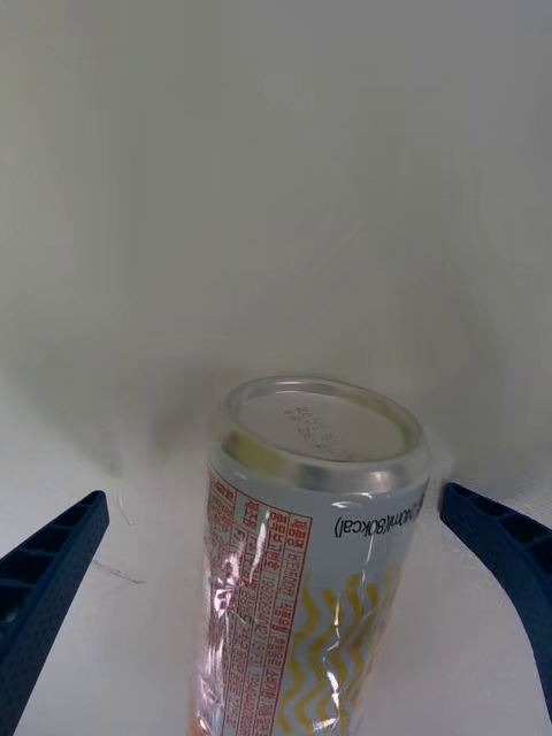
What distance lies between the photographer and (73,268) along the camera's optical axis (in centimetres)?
13.1

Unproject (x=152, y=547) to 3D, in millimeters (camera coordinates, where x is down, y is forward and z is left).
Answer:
(63, 161, 43)

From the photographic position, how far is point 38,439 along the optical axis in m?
0.154

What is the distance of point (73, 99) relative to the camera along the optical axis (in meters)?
0.116

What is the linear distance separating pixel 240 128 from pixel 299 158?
0.054 feet

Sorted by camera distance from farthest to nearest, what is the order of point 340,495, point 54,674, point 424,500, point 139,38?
point 54,674 → point 424,500 → point 139,38 → point 340,495

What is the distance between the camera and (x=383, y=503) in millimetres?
85

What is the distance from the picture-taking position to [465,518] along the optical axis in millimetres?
123

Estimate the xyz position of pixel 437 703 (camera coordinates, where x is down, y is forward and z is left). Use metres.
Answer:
(0.121, 0.163, -0.061)

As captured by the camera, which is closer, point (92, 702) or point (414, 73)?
point (414, 73)

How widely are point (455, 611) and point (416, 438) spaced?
67 mm

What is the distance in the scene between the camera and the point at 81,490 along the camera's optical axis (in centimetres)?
15.8

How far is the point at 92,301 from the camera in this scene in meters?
0.134

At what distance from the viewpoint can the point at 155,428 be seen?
144 millimetres

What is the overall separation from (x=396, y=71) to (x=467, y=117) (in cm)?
2.0

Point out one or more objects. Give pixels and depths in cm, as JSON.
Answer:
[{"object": "can", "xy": [308, 541], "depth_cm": 8.5}]

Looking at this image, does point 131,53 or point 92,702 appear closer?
point 131,53

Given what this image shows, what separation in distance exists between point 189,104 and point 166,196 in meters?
0.023
